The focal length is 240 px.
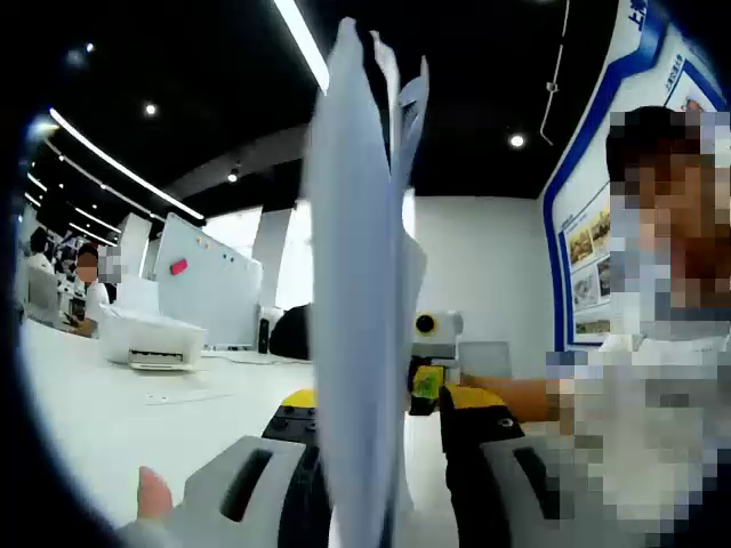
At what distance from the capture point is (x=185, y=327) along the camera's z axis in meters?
0.604

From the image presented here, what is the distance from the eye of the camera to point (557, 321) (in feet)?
6.576

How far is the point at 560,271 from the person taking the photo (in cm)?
203.3

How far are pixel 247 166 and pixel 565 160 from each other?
3.702m

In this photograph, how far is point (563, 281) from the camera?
6.384ft

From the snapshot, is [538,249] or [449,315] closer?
[449,315]

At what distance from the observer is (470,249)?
2723 mm

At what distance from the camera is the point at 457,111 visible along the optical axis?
1831mm

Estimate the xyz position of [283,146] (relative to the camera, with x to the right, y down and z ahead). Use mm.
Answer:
(-1173, -1472, 2294)

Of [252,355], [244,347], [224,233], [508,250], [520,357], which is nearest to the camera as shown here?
[252,355]

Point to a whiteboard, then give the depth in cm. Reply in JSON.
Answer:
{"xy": [211, 291], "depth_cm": 108.7}

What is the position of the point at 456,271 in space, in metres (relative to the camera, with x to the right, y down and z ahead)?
(0.805, -0.047, 2.693)

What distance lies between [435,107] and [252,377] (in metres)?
2.431

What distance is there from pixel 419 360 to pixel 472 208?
2953 millimetres

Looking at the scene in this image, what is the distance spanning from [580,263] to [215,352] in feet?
8.954

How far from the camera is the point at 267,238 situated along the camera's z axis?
335.6 centimetres

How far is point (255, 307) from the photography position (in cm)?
150.4

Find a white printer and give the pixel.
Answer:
(149,340)

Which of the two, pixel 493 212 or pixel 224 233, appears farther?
pixel 224 233

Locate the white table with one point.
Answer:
[103, 428]
